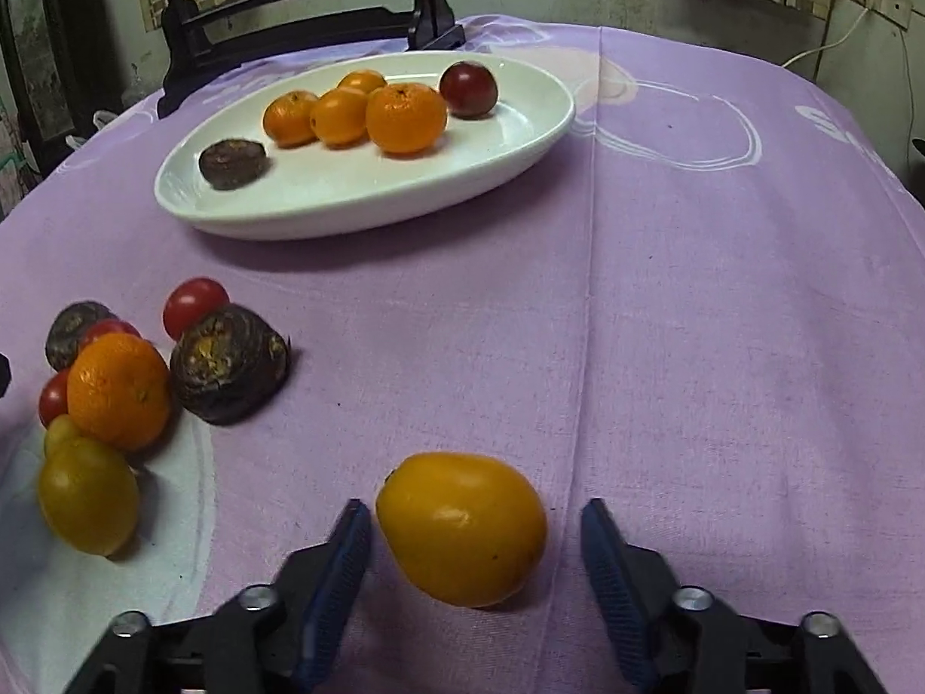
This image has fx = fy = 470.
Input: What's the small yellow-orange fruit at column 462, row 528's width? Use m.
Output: 0.039 m
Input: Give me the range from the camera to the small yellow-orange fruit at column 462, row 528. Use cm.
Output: 9.6 cm
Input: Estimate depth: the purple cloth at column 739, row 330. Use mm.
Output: 158 mm
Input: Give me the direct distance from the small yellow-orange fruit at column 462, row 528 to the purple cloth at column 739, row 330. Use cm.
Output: 13.2 cm
